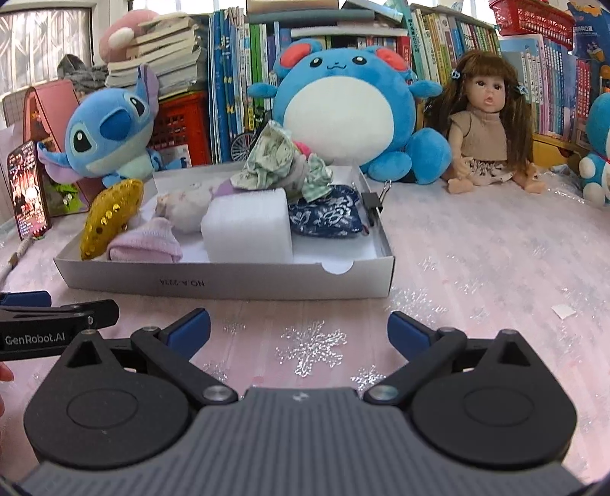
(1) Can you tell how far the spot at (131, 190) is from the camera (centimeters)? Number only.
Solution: 20.2
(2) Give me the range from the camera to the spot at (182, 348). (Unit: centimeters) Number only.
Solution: 9.7
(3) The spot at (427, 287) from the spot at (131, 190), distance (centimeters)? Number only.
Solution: 24.8
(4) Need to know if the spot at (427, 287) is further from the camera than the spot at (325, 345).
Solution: Yep.
